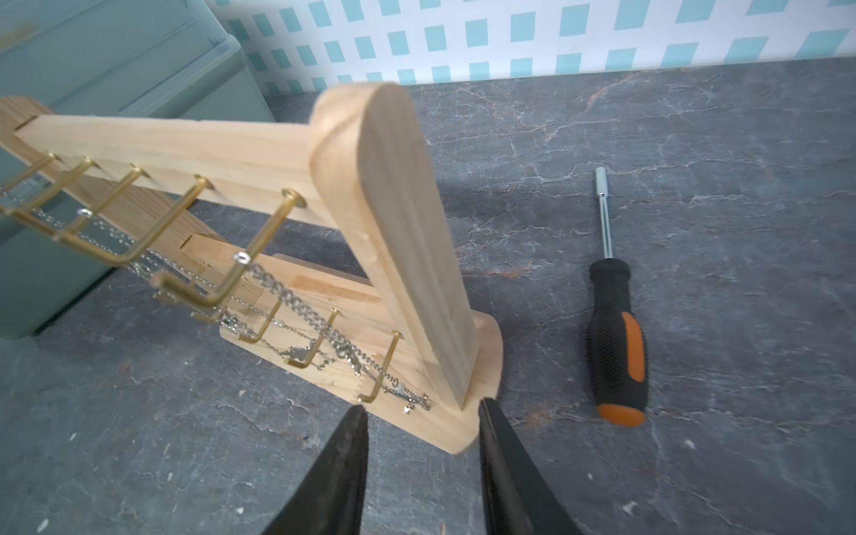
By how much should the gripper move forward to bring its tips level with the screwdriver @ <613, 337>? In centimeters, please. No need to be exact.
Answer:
8
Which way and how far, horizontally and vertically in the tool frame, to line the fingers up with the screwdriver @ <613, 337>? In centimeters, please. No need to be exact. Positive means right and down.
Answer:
[11, 3]
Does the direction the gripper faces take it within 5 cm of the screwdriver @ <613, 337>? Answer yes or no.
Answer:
no
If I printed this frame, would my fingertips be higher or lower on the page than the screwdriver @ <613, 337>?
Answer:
lower
